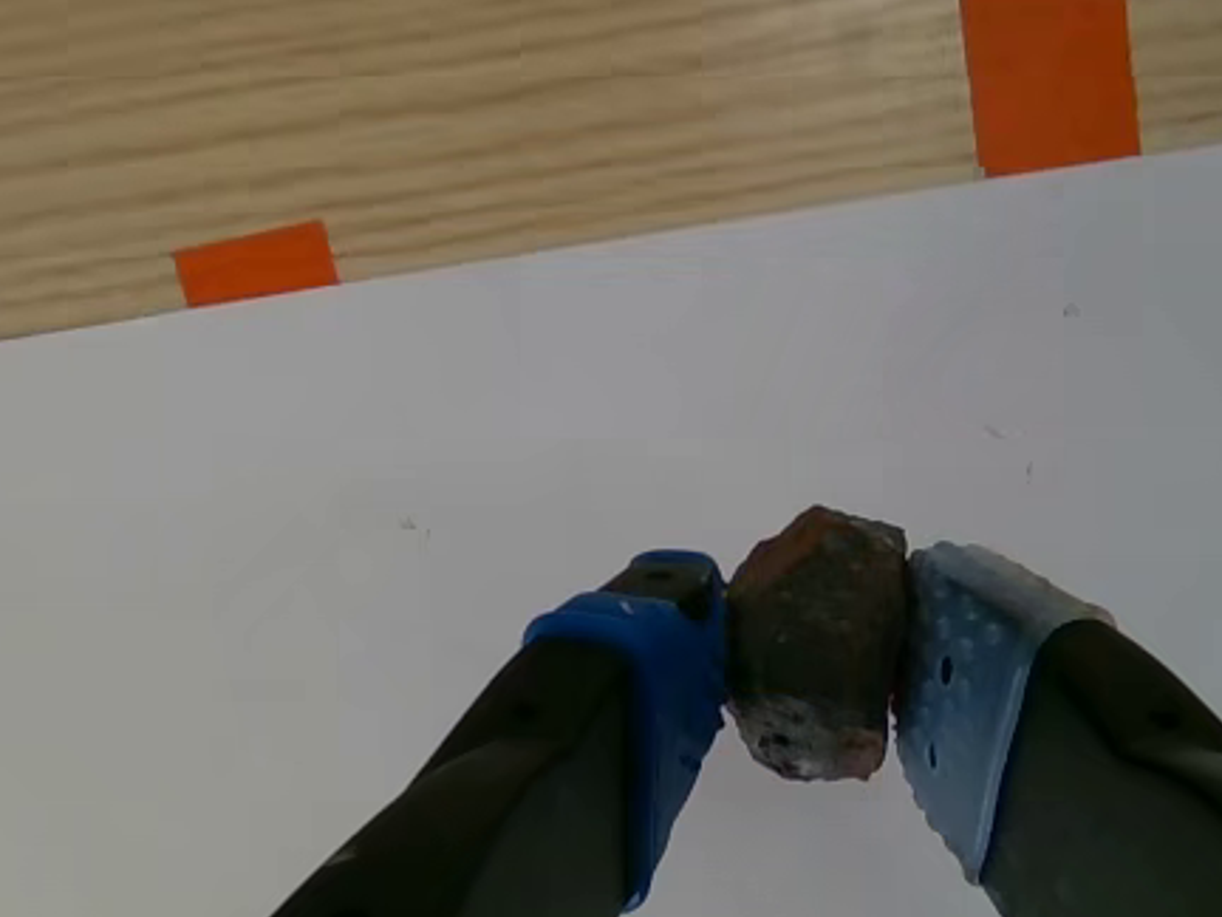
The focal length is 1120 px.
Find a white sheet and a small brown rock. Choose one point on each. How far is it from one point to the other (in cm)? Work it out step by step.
White sheet: at (224, 604), depth ≈ 14.4 cm
Small brown rock: at (816, 621), depth ≈ 13.7 cm
Gap across the image ≈ 7.6 cm
Depth gap = 14.4 − 13.7 = 0.7 cm
Total distance = √(gap across the image² + depth gap²) = √(7.6² + 0.7²) = 7.6 cm
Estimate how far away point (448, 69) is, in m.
0.135
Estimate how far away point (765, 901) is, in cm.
14.7
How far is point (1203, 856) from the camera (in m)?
0.086
